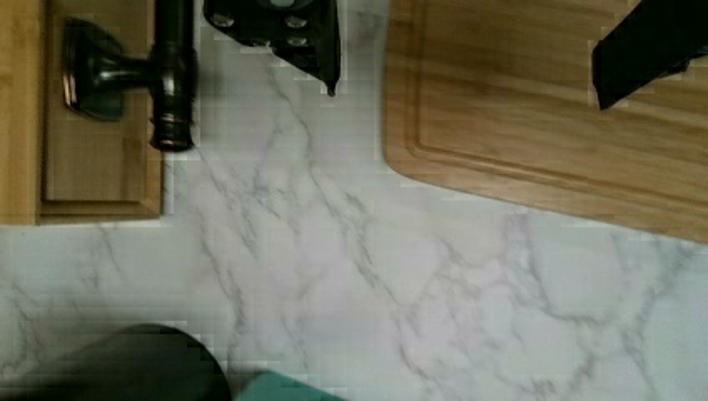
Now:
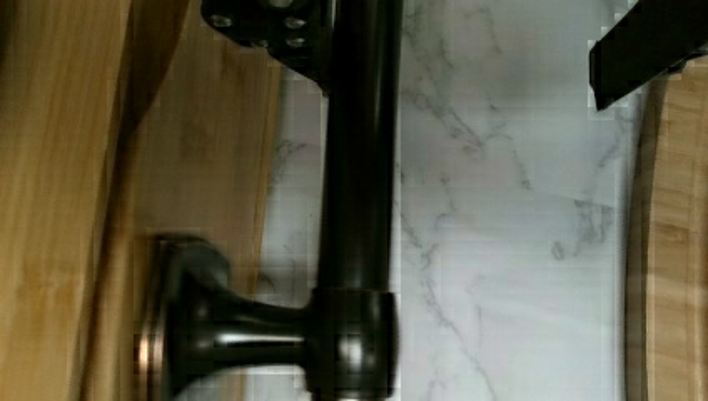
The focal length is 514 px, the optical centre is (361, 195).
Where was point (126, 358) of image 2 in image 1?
[63, 62]
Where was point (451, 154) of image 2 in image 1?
out of view
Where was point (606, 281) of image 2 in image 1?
[378, 65]
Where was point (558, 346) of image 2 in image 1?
[348, 106]
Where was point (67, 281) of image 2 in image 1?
[32, 24]
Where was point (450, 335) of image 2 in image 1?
[285, 103]
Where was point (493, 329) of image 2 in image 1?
[310, 99]
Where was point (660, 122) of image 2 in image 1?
out of view
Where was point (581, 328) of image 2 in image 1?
[362, 94]
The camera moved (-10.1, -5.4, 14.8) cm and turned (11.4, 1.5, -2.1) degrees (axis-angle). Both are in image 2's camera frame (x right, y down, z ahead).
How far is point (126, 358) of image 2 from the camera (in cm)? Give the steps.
In image 1: (63, 62)
Lens distortion: small
With the camera's turn undone = (63, 62) rotated by (-11.4, -1.5, 2.1) degrees = (58, 155)
Disparity in y = 155 - 358 = -203 px
Pixels from centre = 155 - 195 = -40 px
Depth = (focal length × move down - pixels from centre × move ahead) / disparity = (514 × (-5.4) - (-40) × 14.8) / (-203) = (-2775.6 - (-592)) / (-203) = -2183.6 / (-203) = 10.8 cm
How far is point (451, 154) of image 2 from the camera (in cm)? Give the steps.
In image 1: out of view, so can't triangulate
Depth ≈ 23.9 cm
